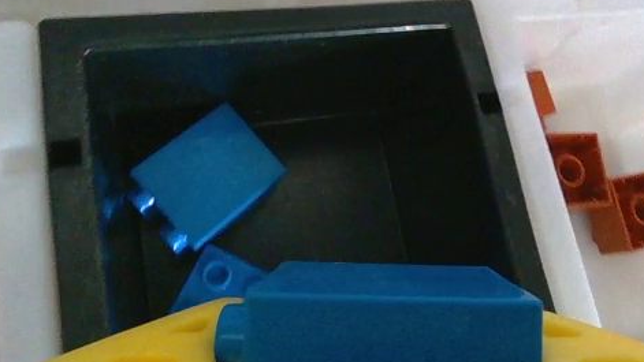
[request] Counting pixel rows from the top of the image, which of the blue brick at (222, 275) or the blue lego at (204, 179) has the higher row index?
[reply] the blue brick
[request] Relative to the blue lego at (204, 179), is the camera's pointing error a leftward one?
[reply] no
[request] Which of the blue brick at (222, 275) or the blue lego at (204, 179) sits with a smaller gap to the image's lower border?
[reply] the blue brick
